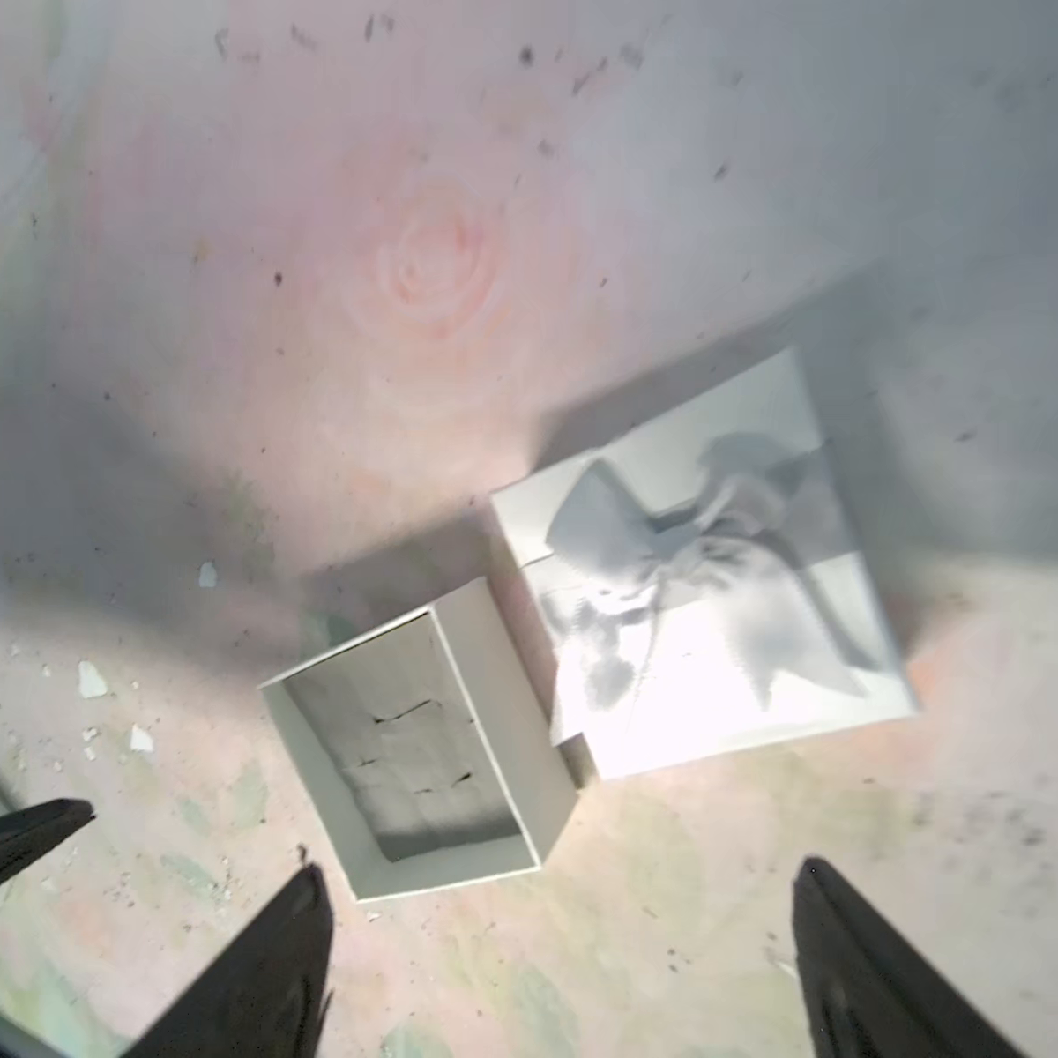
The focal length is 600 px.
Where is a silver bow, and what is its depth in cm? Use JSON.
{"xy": [648, 567], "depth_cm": 13.5}
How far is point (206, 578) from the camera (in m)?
0.228
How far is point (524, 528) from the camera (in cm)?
14.9
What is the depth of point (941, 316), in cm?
12.8
